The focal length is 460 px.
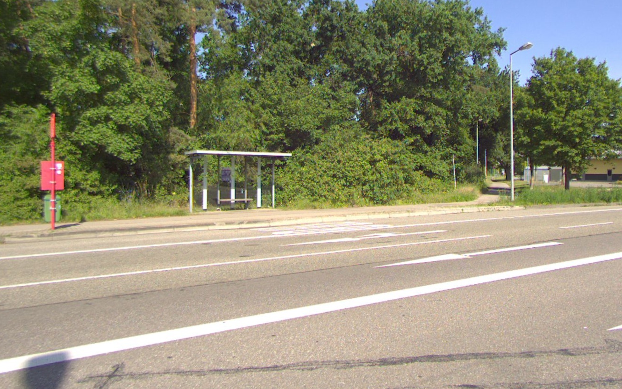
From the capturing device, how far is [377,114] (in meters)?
29.8

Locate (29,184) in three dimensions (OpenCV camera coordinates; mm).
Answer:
(-9997, -351, 16548)

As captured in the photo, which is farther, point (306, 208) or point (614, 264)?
point (306, 208)

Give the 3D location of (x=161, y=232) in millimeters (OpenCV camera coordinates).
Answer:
(-3832, 920, 12011)

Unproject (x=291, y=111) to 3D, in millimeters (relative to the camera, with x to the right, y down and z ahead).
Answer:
(-1009, -4174, 23938)

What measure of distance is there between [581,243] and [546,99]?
25.9 meters

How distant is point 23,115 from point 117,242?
1115 centimetres

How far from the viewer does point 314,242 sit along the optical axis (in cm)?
970

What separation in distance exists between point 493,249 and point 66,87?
16.9 metres

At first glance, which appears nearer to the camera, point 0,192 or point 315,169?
point 0,192

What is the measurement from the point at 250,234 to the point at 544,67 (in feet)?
92.7

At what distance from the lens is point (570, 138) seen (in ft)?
99.3

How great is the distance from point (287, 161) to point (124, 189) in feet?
25.2

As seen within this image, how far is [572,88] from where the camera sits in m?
28.8

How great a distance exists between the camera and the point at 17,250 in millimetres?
9059

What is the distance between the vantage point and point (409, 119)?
1198 inches

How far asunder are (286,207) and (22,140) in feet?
32.0

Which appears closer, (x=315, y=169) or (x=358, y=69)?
(x=315, y=169)

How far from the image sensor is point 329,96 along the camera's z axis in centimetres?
2957

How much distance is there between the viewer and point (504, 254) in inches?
303

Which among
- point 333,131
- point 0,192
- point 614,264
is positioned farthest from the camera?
point 333,131

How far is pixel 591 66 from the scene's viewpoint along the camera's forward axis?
100 ft

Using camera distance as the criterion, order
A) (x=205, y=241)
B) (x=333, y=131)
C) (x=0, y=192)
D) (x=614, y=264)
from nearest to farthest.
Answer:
1. (x=614, y=264)
2. (x=205, y=241)
3. (x=0, y=192)
4. (x=333, y=131)
